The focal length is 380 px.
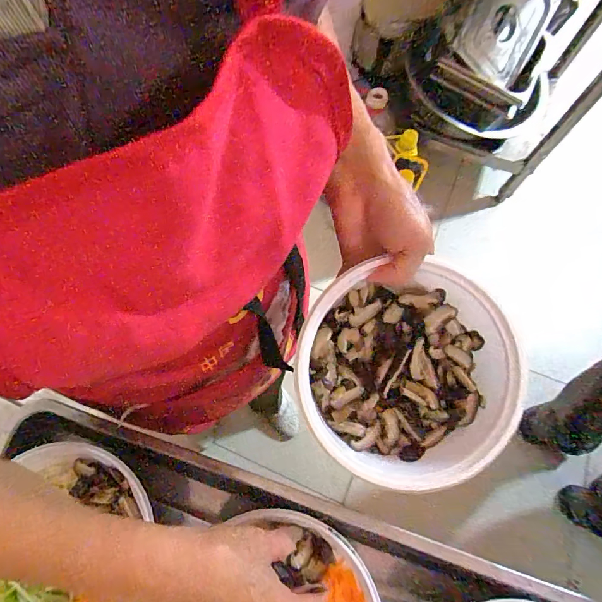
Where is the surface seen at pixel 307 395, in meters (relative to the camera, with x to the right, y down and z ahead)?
(0.004, 0.074, 0.293)

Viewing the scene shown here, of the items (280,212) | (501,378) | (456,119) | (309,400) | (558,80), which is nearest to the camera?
(280,212)

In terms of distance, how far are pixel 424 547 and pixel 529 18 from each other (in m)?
1.575

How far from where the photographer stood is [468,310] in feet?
1.114

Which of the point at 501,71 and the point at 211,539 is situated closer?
the point at 211,539

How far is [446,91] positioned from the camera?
1.240m

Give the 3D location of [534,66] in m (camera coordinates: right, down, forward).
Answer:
(0.708, -0.716, 1.335)

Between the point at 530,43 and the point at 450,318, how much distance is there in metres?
1.407

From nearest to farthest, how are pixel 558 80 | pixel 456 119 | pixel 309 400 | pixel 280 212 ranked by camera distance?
pixel 280 212
pixel 309 400
pixel 456 119
pixel 558 80

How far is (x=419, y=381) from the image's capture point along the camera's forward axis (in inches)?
13.17

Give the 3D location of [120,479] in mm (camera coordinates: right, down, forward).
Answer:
(-159, 157, 310)

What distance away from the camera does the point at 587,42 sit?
62.16 inches

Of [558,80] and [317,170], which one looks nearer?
[317,170]

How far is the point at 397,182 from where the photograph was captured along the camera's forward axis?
0.944ft

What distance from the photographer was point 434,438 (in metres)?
0.334

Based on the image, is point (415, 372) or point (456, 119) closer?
point (415, 372)

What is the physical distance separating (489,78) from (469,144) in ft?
0.571

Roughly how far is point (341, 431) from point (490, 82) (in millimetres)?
1271

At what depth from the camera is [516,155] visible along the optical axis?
1481 mm

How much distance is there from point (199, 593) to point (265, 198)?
224 millimetres

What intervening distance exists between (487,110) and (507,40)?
273 mm

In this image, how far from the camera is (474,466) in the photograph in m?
0.305

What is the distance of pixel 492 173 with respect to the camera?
5.207ft
